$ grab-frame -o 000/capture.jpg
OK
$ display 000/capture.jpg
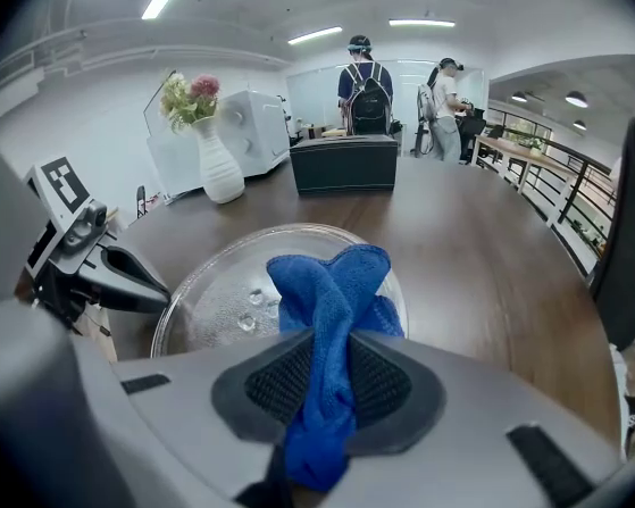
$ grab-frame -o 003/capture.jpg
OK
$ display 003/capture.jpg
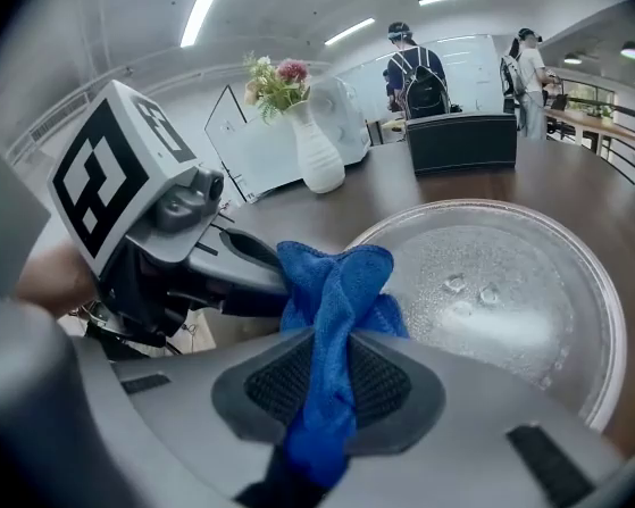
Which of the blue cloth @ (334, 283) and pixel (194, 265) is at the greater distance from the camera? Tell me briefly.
The blue cloth @ (334, 283) sits farther back.
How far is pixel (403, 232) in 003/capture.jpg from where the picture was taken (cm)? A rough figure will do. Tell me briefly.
18 cm from the camera.
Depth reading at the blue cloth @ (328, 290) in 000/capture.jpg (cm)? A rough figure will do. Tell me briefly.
11 cm, roughly.
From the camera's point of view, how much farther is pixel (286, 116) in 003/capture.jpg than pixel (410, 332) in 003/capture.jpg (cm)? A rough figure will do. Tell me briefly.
I'd say 20 cm.
